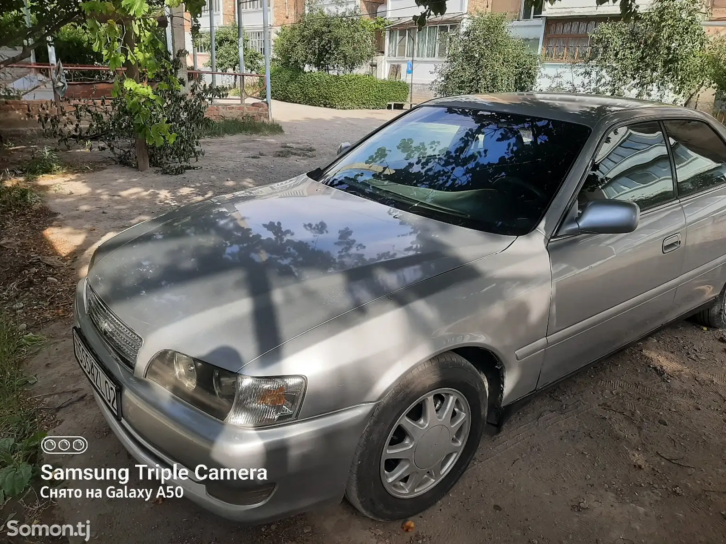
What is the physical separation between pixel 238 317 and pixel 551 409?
79.0 inches

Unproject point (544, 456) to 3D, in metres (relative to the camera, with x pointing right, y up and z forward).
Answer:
(0.90, -0.91, 2.73)

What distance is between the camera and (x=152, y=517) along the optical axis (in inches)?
90.6

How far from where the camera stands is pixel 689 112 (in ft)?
11.6

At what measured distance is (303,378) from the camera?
1799mm

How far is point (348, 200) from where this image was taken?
2.94 meters

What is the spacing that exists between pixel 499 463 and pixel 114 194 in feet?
19.9

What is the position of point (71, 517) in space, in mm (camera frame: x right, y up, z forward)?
(-1206, -1016, 2281)

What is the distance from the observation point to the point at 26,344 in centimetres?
344

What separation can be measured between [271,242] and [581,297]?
4.86ft

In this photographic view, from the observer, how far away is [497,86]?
18.3m

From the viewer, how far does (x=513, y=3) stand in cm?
2608

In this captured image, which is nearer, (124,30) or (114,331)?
(114,331)

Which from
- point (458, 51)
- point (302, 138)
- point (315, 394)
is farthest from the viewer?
point (458, 51)

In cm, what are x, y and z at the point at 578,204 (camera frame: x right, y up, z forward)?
(105, 33, 270)

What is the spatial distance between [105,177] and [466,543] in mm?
7415

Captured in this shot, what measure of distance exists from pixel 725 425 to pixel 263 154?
8.97 meters

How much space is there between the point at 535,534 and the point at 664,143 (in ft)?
7.61

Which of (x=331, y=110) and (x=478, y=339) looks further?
(x=331, y=110)

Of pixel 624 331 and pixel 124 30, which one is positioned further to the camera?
pixel 124 30

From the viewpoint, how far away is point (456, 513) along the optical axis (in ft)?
7.79

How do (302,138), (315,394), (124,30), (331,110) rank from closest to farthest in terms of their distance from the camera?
(315,394) < (124,30) < (302,138) < (331,110)

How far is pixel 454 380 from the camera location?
2.19 m
